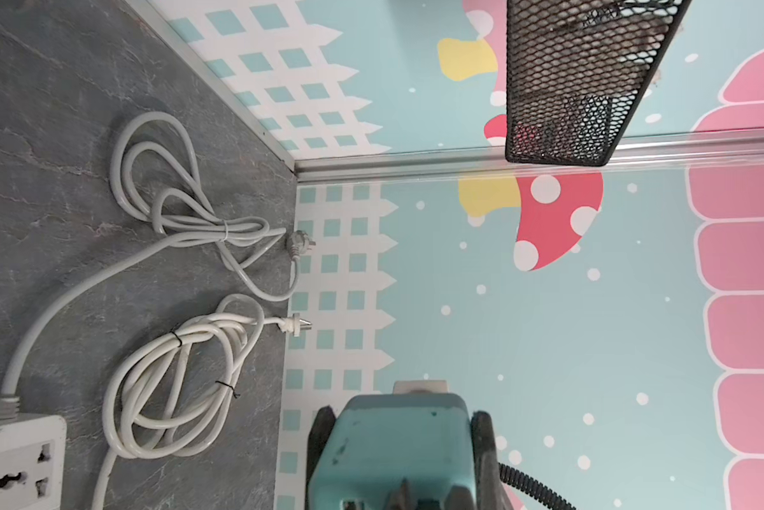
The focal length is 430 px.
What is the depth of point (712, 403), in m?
0.594
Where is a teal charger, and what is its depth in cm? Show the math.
Position in the image: (397, 438)
Edges: (308, 488), (473, 477)
Span in pixels = √((473 - 308)² + (488 - 477)²) = 165 px
Actual span ≈ 4.1 cm
Depth = focal length · actual span / span in pixels = 430 · 4.1 / 165 = 10.7 cm
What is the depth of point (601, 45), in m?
0.234
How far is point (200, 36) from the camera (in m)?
0.475
